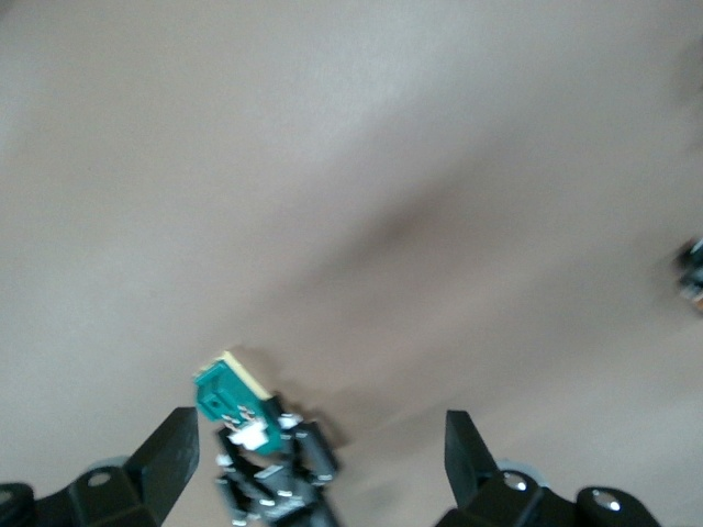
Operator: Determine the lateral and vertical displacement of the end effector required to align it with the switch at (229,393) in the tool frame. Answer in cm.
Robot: To line the gripper up with the switch at (229,393) in its own frame, it should move 11.4 cm left and 10.1 cm down.
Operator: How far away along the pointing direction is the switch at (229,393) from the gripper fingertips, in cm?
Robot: For the fingertips to be even with the switch at (229,393), the arm must advance 25.9 cm.
